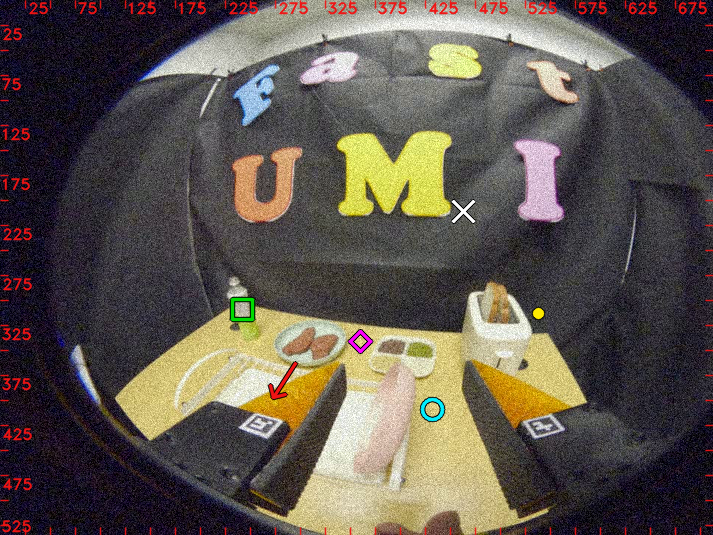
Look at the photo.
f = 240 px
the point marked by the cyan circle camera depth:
37.8 centimeters
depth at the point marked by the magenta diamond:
65.4 centimeters
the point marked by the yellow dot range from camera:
63.3 centimeters
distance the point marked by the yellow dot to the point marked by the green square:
94.0 centimeters
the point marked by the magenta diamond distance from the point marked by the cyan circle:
31.6 centimeters
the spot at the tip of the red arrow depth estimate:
9.8 centimeters
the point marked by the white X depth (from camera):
62.4 centimeters
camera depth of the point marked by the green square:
60.8 centimeters
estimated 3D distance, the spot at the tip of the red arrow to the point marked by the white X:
68.2 centimeters
